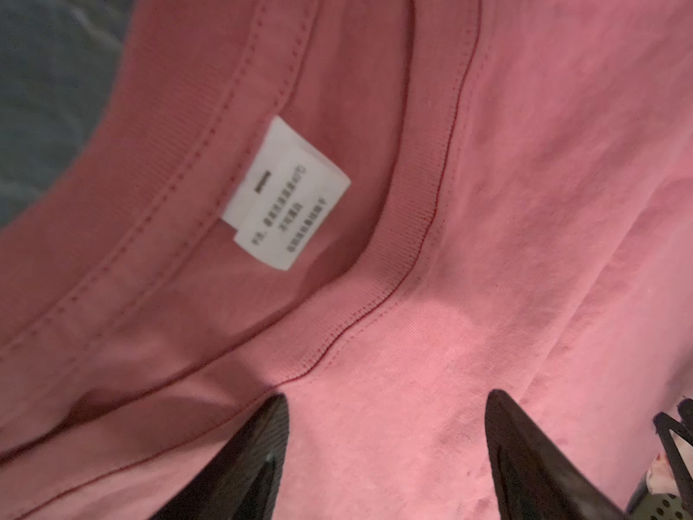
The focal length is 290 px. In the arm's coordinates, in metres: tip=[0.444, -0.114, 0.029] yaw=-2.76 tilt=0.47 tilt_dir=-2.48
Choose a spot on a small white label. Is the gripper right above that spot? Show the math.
Small white label: at (288, 193)
Going straight down, the gripper lands at: (370, 389)
Gap right in the image ≈ -0.021 m
Gap up in the image ≈ 0.067 m
Image right, in the arm's axes = (cos(yaw), sin(yaw)) = (cos(-2.76), sin(-2.76)) = (-0.928, -0.372)
Image up, in the arm's axes = (-sin(yaw), cos(yaw)) = (0.372, -0.928)
Move = gap right × image right + gap up × image up = -0.021 × (-0.928, -0.372) + 0.067 × (0.372, -0.928) = (0.044, -0.054) m
New position = tip + move = (0.444, -0.114) + (0.044, -0.054) = (0.488, -0.168) m
Length of the move = √(0.044² + (-0.054)²) = 0.070 m
Lined up (within 0.02 m)? 0.070 ≥ 0.02, so no
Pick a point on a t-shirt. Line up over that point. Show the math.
T-shirt: at (550, 246)
Going straight down, the gripper lands at: (370, 389)
Gap right in the image ≈ 0.068 m
Gap up in the image ≈ 0.044 m
Image right, in the arm's axes = (cos(yaw), sin(yaw)) = (cos(-2.76), sin(-2.76)) = (-0.928, -0.372)
Image up, in the arm's axes = (-sin(yaw), cos(yaw)) = (0.372, -0.928)
Move = gap right × image right + gap up × image up = 0.068 × (-0.928, -0.372) + 0.044 × (0.372, -0.928) = (-0.047, -0.066) m
New position = tip + move = (0.444, -0.114) + (-0.047, -0.066) = (0.397, -0.180) m
Length of the move = √((-0.047)² + (-0.066)²) = 0.081 m
Lined up to begin with (within 0.02 m)? 0.081 ≥ 0.02, so no
